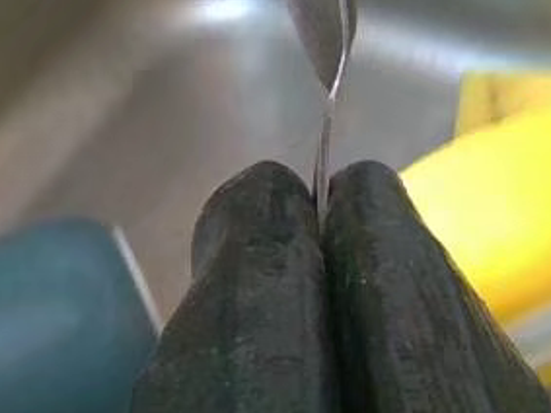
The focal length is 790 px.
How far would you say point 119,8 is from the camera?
38.0cm

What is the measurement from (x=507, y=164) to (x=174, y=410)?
17.9 centimetres

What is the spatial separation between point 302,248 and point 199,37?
0.333 metres

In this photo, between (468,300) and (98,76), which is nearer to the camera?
(468,300)

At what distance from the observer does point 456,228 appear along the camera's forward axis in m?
0.220

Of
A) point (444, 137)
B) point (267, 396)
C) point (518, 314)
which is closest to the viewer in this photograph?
point (267, 396)

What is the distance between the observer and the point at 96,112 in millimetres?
380

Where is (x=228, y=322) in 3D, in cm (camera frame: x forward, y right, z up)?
(6.6, -0.4, -0.9)

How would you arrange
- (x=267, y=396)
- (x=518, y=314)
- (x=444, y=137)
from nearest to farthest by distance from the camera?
(x=267, y=396) → (x=518, y=314) → (x=444, y=137)

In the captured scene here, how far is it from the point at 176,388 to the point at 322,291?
0.055 feet

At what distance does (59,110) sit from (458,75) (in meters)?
0.187

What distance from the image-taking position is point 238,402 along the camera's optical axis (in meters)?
0.059

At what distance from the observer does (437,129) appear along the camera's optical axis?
35.2cm

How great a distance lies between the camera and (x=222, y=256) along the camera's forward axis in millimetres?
76

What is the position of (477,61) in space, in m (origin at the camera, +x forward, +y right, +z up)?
(0.347, 0.089, 0.065)

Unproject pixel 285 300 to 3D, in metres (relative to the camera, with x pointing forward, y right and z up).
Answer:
(0.068, 0.001, -0.008)

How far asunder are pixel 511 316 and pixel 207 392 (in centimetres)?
17.3

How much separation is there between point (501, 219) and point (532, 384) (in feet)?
0.520

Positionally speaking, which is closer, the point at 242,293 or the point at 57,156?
the point at 242,293

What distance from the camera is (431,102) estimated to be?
14.01 inches

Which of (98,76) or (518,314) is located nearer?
(518,314)

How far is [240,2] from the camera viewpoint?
38.8cm

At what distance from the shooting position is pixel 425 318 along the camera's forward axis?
0.067 metres
